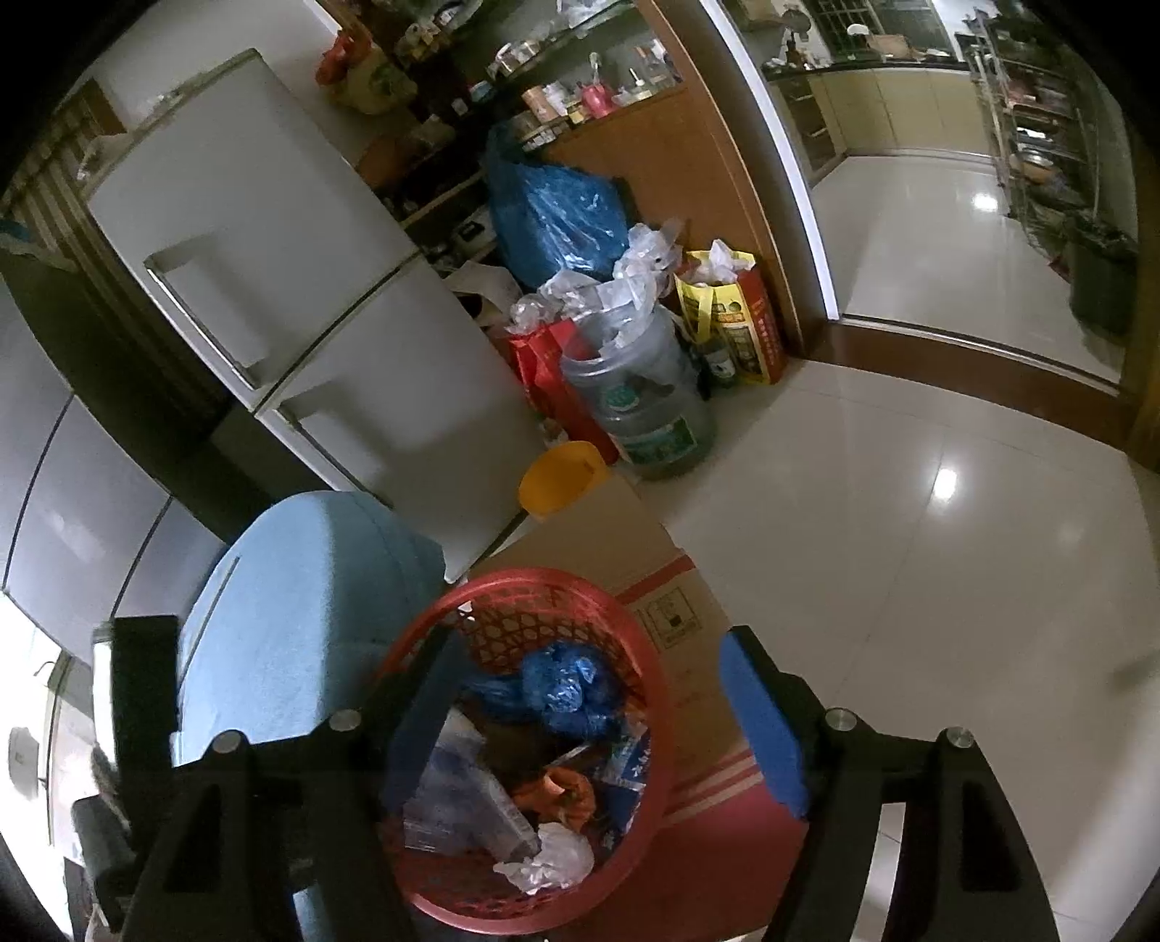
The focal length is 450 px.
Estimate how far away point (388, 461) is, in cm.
93.8
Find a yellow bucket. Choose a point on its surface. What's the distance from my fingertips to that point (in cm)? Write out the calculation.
Where the fingertips would meet: pixel (590, 633), depth: about 12.9 cm
Yellow bucket: pixel (562, 477), depth: about 96.2 cm
Ahead = object depth - fingertip depth = 96.2 - 12.9 = 83.3 cm
Right of the fingertips: about -5.4 cm
Down from the fingertips: about -10.6 cm
Straight-line distance = sqrt(ahead^2 + right^2 + down^2) = sqrt(83.3^2 + (-5.4)^2 + (-10.6)^2) = 84.1 cm
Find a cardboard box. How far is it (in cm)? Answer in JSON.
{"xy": [638, 557], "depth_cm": 42.7}
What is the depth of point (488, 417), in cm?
107.2
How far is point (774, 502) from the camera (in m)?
0.877
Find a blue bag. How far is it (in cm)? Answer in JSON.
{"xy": [566, 689], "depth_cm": 26.0}
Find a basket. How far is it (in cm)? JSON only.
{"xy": [657, 695], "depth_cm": 20.8}
